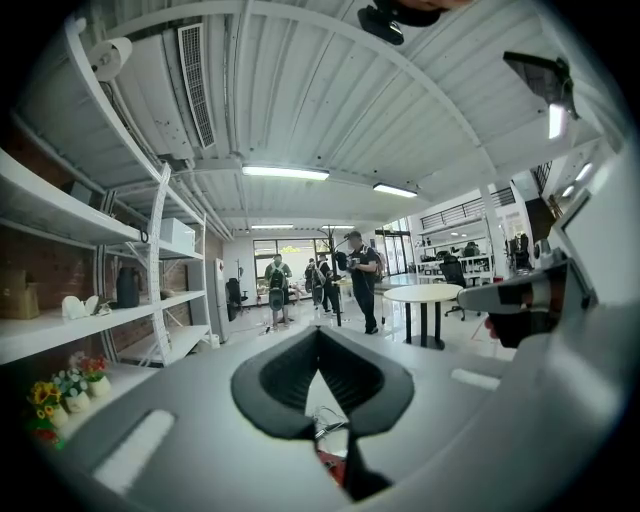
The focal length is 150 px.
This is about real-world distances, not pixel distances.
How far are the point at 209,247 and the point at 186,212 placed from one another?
9.302ft

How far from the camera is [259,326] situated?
3033 mm

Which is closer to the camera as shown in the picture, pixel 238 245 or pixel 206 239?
pixel 206 239

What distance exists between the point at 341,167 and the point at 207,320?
117.27 inches

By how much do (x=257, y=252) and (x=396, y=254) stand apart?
4.85 meters

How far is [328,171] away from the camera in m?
1.96

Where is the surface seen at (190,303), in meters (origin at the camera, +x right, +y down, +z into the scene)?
(-2.104, 0.793, 2.008)

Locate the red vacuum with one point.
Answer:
(337,466)

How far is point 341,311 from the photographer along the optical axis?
362.3cm

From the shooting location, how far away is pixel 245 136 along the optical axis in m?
1.48

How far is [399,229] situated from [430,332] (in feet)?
14.02

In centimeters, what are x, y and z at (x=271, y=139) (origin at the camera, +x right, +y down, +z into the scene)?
(-59.1, -149.5, 161.5)

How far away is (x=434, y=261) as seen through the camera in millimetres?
3220

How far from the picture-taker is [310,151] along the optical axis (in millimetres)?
1937

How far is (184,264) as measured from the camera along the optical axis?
204.8 cm

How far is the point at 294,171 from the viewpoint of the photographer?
1809 mm

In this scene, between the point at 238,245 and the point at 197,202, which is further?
the point at 238,245

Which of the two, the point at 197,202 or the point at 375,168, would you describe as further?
the point at 375,168
